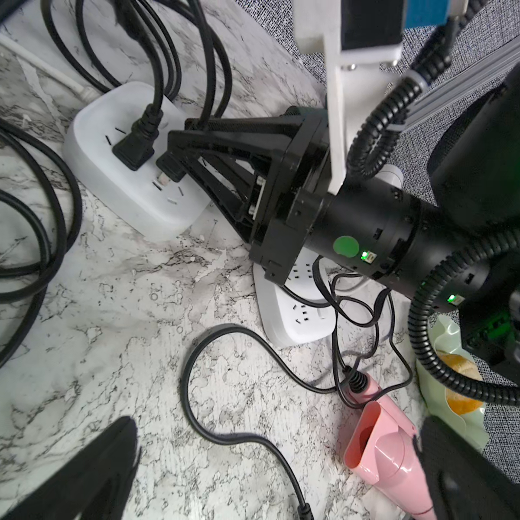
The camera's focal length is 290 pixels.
If the white socket block near 158,208 had been mistakenly moved to exactly where the pink blow dryer is, which way would it need to go back in the image, right or left?
Answer: Left.
Which half of a mirrored copy of this photo contains the pink blow dryer, right or left?
Answer: Left.
If a grayscale depth render shows close things white and distant things black, which would be blacker, the pink blow dryer or the black plug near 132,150?
Answer: The pink blow dryer.
If the only one of the white socket block near 158,208 and the pink blow dryer left unmoved is the one nearest the lens, is the white socket block near 158,208 left unmoved?
Answer: Yes.
Would you need to subtract from the black plug's x-coordinate to reach the centre's x?
Answer: No.
